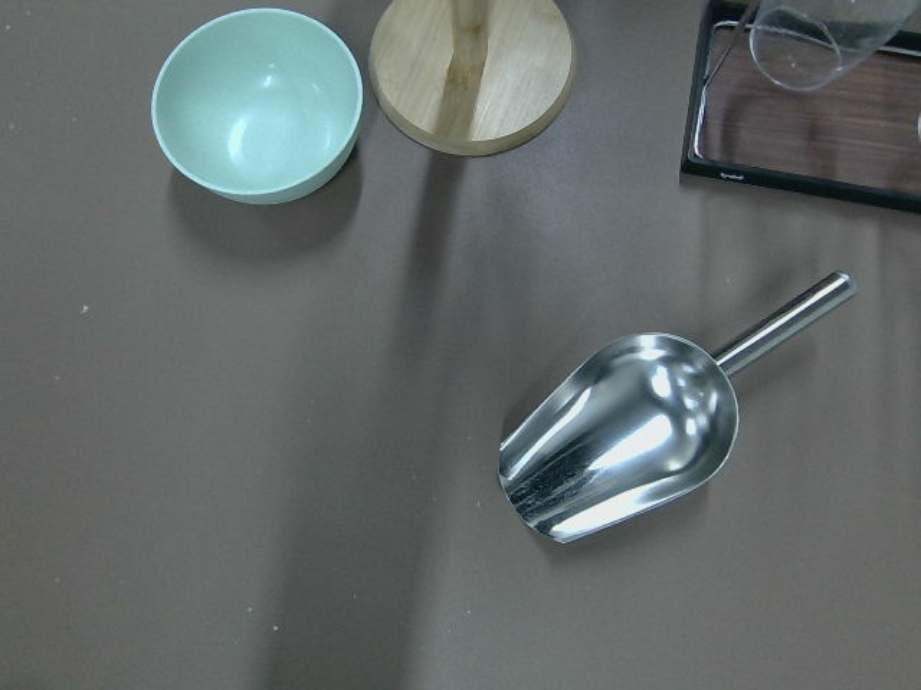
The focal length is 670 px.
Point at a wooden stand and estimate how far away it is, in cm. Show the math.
Position in the image: (471, 75)
Edge pixels: (371, 77), (572, 77)
Size in the image = 572 - 371 = 201 px
Real size ~ 14.3 cm
Depth = focal length * real size / size in the image = 670 * 14.3 / 201 = 47.7 cm
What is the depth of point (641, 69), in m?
0.49
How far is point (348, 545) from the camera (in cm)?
41.5
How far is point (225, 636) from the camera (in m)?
0.40
